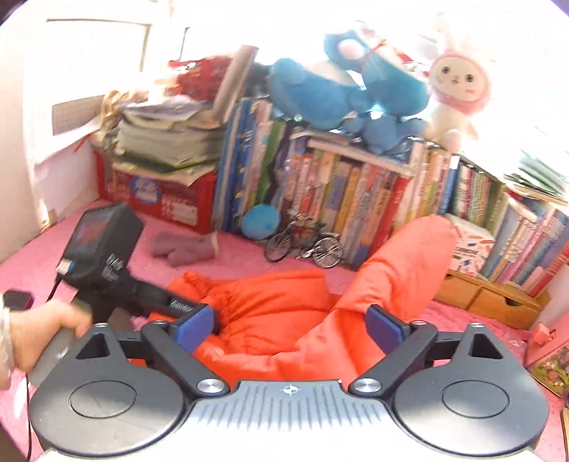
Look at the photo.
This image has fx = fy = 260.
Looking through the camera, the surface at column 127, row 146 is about 42.9 cm away.
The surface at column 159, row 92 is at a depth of 38.2 cm.
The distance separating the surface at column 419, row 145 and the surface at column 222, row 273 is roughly 43.0 cm.
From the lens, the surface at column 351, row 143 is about 43.5 cm away.
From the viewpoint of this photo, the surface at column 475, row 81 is 33.7 cm away.
